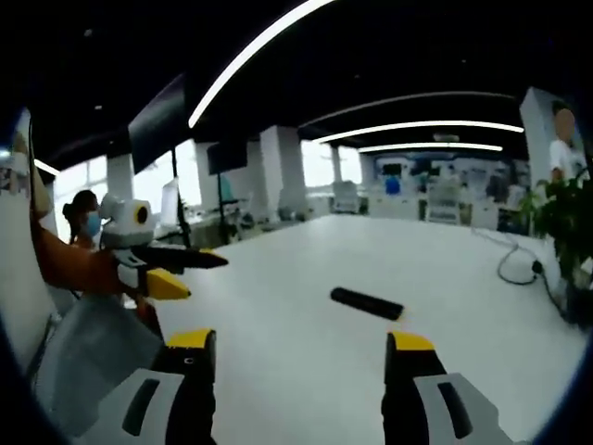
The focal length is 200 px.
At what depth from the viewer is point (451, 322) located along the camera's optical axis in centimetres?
23.8

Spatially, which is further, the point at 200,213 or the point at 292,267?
the point at 200,213

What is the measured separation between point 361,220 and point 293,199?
1768 mm

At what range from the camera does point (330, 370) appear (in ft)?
0.699

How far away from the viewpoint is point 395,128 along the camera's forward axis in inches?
147.65

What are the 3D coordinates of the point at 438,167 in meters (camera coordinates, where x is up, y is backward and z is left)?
(1.536, -3.258, -3.048)

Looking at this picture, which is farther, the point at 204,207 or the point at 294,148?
the point at 294,148

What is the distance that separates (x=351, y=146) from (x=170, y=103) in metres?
5.066

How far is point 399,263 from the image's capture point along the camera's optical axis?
19.39 inches

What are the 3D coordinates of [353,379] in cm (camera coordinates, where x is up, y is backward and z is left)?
(-17.7, -19.1, -6.9)

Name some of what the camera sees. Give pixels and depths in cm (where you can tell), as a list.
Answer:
- cable (537, 267)
- remote (367, 304): 32.8 cm
- plant (561, 223)

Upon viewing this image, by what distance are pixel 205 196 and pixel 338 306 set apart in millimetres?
3871

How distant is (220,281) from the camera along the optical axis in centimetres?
50.0

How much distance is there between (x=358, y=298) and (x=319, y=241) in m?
0.435

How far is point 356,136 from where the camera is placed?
4618 millimetres

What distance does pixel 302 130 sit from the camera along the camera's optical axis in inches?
167.76

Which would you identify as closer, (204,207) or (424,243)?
(424,243)

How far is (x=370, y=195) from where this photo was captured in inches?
114.67
